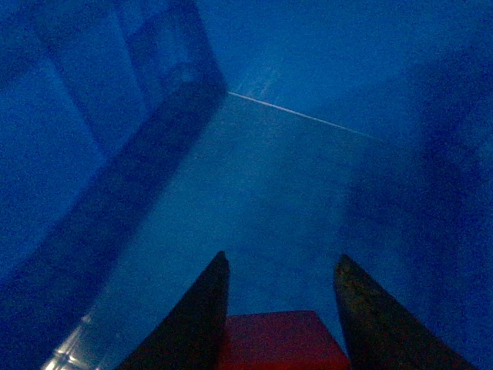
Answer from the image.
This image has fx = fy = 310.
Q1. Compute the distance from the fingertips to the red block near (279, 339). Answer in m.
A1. 0.027

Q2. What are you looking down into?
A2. A blue bin

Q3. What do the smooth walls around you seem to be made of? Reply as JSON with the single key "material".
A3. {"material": "plastic"}

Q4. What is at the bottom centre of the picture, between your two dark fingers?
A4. A red, block-like object

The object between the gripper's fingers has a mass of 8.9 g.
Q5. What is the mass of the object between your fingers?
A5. The object between my fingers has a mass of 8.9 g.

